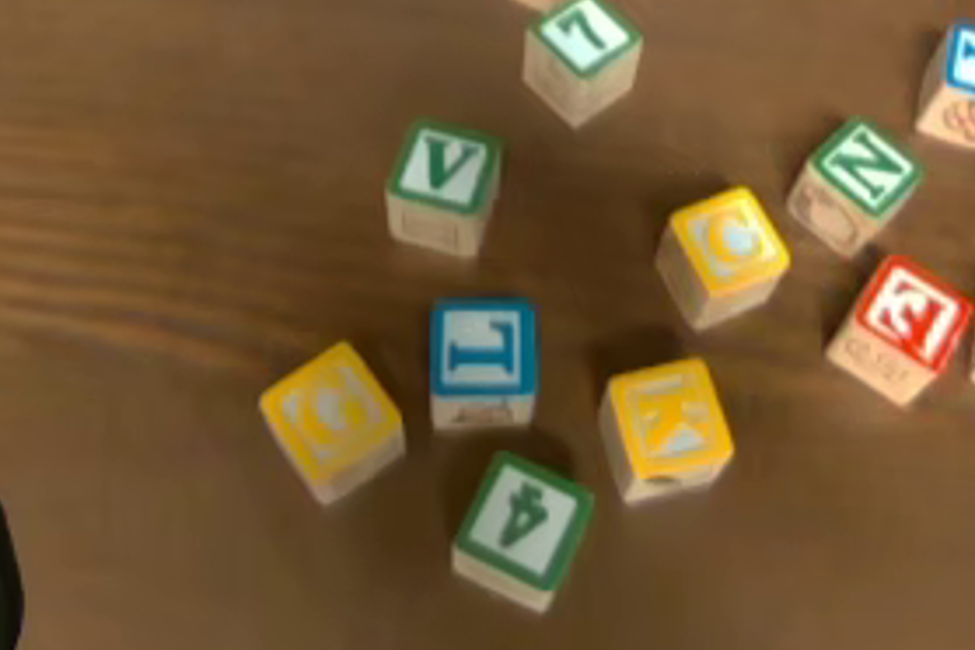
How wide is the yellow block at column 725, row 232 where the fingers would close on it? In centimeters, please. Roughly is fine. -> 3 centimeters
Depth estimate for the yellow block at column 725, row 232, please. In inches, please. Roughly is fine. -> 14 inches
